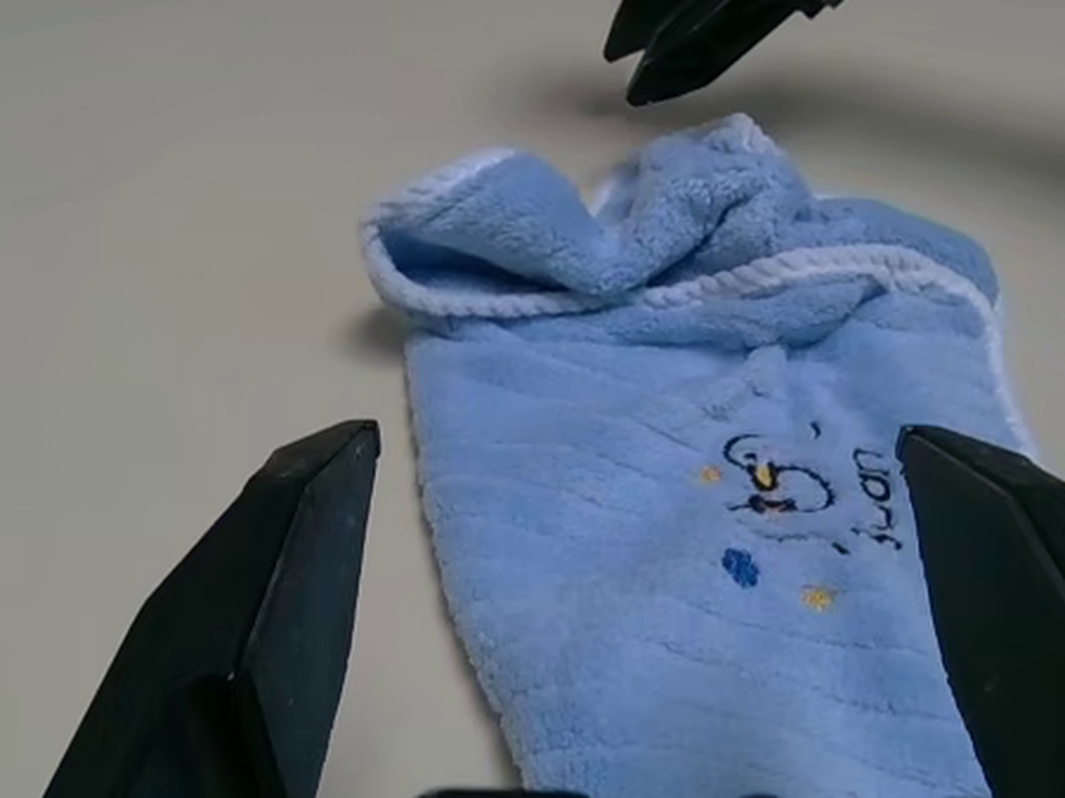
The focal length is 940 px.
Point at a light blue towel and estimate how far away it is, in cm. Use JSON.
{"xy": [669, 381], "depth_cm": 28.3}
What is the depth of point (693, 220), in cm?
30.1
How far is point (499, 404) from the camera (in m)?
0.272
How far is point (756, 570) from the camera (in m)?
0.229
